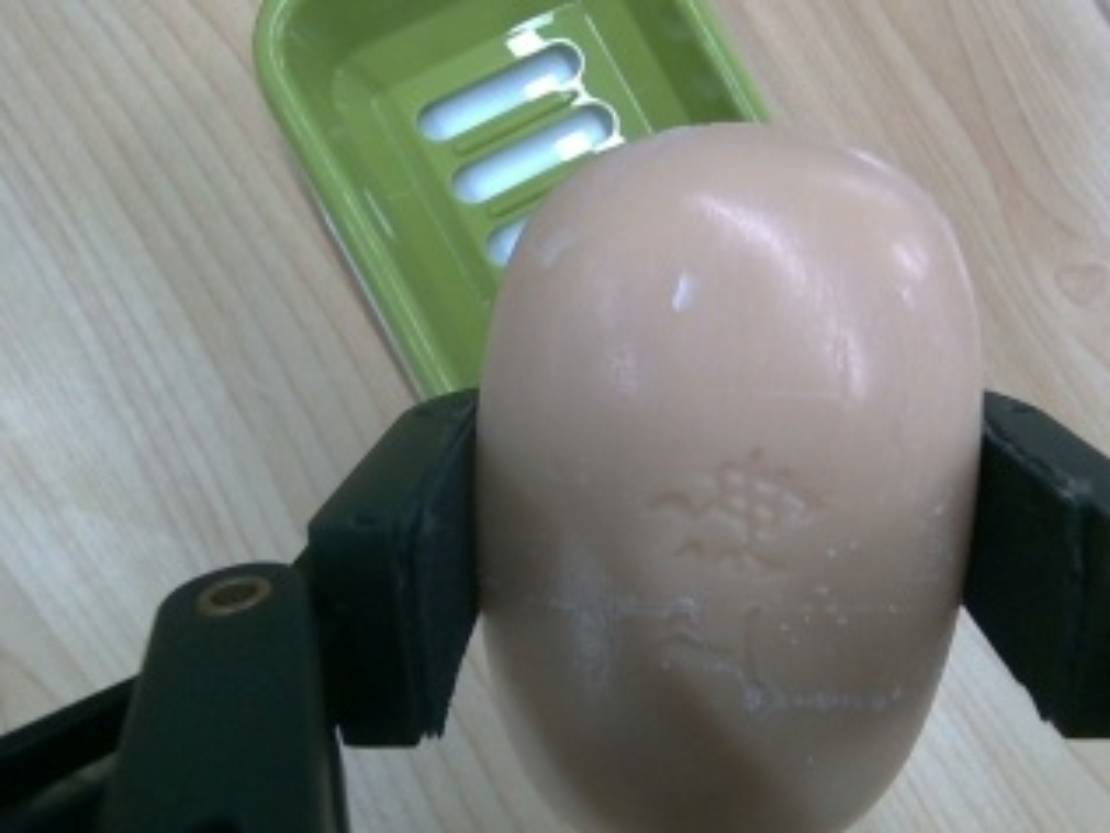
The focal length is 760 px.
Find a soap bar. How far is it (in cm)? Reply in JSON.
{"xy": [730, 418], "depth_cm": 7.5}
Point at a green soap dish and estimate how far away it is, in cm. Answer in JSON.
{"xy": [446, 99], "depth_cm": 18.3}
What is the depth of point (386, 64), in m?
0.178
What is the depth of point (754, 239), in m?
0.074
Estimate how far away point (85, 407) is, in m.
0.181
